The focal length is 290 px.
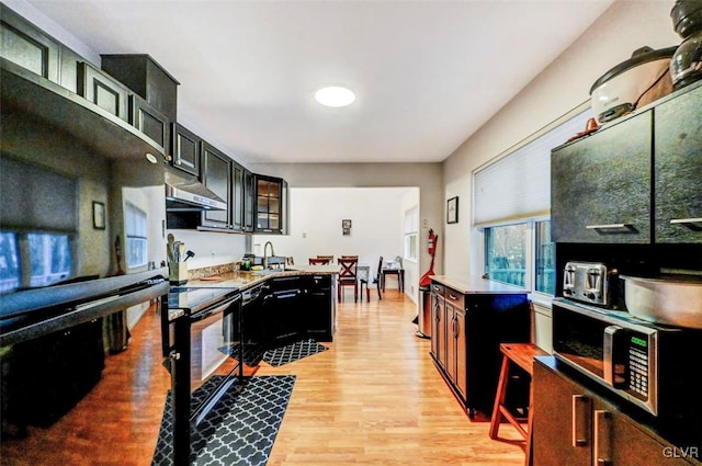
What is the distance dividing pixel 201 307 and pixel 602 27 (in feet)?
8.99

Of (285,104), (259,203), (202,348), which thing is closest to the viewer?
(202,348)

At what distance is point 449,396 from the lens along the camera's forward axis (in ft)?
7.82

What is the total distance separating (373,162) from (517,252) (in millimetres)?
2461

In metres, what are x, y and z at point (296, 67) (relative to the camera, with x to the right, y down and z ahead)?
(-0.36, -1.11, 1.94)

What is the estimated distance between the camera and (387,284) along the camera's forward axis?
7305mm

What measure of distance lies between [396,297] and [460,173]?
135 inches

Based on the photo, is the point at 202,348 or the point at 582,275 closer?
the point at 582,275

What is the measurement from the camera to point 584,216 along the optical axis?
45.1 inches

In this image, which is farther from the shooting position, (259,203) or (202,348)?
(259,203)

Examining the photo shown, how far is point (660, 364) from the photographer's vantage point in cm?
81

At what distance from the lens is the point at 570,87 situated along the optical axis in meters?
1.74

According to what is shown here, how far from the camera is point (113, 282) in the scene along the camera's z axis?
79cm

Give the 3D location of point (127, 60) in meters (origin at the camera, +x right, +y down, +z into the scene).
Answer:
(-1.41, -1.08, 1.83)

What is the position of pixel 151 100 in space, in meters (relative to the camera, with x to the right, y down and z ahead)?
(-1.28, -0.86, 1.87)

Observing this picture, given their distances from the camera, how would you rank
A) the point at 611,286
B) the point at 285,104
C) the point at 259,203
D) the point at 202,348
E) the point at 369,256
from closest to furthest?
the point at 611,286 → the point at 202,348 → the point at 285,104 → the point at 259,203 → the point at 369,256

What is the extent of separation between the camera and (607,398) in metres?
0.98

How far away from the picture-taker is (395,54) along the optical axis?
70.6 inches

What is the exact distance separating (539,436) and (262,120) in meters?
3.04

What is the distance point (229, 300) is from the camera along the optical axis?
89.5 inches

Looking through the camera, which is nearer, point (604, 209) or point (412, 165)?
point (604, 209)

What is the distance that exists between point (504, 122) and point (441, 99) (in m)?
0.63

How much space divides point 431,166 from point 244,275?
3055 millimetres
